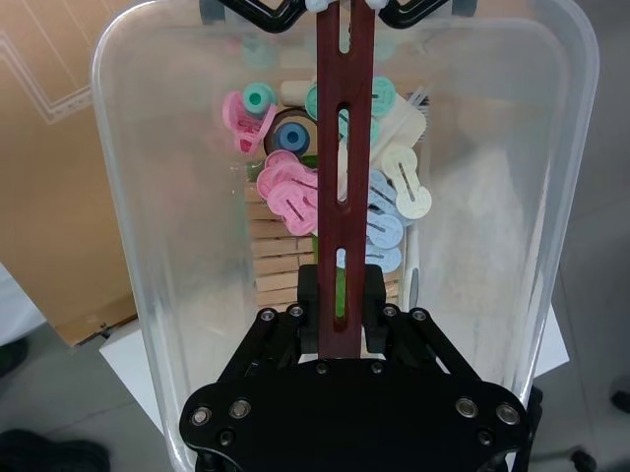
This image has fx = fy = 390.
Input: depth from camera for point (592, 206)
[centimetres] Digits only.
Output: 101.2
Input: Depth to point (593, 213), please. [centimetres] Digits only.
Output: 101.7
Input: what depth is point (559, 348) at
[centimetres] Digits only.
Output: 49.8
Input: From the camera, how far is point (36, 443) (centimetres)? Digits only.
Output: 102.3
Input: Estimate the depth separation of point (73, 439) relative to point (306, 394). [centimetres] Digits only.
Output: 93.5
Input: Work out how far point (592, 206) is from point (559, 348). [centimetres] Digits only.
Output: 69.9
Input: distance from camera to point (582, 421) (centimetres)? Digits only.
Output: 121.4
